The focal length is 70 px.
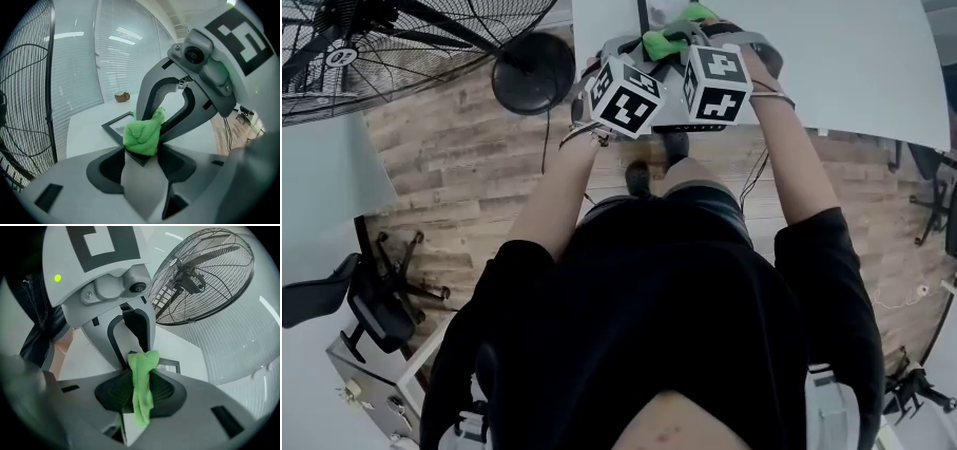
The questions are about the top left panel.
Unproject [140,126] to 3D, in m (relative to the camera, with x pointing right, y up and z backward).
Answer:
(0.001, -0.022, -0.097)

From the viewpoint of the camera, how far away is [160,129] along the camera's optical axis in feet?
0.36

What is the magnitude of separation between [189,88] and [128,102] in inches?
14.45

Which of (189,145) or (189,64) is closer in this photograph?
(189,64)

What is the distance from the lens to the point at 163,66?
8.9cm

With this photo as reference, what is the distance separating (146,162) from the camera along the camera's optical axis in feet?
0.29

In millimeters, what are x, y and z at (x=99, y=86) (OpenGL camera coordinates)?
(-307, 197, -430)

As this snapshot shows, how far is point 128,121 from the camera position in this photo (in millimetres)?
194

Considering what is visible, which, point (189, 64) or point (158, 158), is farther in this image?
point (158, 158)

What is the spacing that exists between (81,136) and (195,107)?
0.28 m

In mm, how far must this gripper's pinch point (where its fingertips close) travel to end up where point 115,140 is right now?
61

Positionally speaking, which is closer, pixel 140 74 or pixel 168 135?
pixel 168 135

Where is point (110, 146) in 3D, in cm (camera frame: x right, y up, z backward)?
(-6.3, -7.4, -12.3)

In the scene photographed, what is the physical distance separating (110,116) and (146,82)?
211 millimetres

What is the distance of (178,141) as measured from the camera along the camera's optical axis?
11.6 centimetres

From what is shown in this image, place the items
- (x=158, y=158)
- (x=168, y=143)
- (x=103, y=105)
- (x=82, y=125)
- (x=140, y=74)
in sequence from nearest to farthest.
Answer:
(x=158, y=158)
(x=168, y=143)
(x=82, y=125)
(x=103, y=105)
(x=140, y=74)

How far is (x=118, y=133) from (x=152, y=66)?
1.00m

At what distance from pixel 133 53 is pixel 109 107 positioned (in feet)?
2.01

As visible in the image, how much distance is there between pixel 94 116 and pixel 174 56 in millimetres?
352

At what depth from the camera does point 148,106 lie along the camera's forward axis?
108 mm

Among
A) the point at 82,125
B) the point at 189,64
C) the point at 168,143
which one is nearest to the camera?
the point at 189,64

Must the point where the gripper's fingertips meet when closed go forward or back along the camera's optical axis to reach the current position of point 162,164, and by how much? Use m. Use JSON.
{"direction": "back", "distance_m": 0.038}

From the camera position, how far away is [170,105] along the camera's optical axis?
298 millimetres

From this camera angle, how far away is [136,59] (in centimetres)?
59.6

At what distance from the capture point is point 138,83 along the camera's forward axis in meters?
0.70

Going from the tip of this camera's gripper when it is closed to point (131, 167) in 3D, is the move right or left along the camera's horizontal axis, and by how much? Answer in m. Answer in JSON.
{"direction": "left", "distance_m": 0.022}

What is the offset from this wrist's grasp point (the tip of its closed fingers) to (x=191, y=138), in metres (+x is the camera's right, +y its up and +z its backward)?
(0.103, -0.004, -0.006)
